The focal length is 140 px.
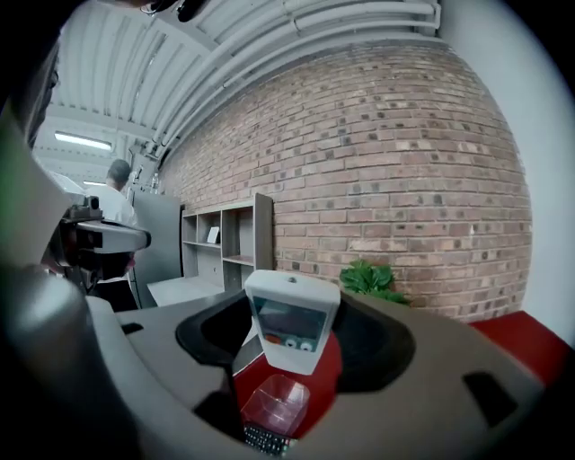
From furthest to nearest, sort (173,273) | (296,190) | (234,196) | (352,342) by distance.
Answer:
(173,273), (234,196), (296,190), (352,342)

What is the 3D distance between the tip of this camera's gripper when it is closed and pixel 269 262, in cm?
60.9

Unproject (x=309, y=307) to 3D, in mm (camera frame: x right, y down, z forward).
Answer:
(9, 45, 68)

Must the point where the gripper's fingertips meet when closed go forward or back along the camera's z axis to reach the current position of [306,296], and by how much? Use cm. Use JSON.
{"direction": "back", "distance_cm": 4.1}

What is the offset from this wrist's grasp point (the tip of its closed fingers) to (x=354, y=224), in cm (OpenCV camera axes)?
(26.5, -6.5, 43.1)

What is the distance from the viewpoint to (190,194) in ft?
4.055

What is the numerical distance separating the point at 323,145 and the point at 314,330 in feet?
2.343

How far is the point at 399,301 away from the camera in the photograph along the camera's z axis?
1.047 ft

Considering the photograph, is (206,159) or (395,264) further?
(206,159)

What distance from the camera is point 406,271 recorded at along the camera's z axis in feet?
1.411

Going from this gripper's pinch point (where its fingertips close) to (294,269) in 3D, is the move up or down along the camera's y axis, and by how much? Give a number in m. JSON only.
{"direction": "down", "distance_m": 0.160}

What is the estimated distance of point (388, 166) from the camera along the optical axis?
0.466m

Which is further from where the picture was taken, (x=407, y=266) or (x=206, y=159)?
(x=206, y=159)

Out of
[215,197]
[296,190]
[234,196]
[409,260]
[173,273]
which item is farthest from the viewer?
[173,273]

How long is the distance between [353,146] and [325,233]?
0.417 m

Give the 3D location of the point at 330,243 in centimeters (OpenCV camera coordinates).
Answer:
(16.4, 7.5, 58.2)

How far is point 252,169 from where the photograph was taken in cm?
80.4

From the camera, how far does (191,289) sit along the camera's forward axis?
2.623 ft

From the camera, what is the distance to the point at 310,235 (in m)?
0.626

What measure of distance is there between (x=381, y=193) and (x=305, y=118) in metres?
0.579

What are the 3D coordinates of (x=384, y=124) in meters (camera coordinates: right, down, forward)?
(0.421, -0.470, 0.456)

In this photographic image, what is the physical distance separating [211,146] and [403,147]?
1485mm

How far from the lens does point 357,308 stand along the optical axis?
0.062 meters

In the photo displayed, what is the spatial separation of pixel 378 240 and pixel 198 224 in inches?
43.08

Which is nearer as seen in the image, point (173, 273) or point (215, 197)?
point (215, 197)

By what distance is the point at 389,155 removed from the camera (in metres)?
0.461

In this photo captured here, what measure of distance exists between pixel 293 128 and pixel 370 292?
876 mm
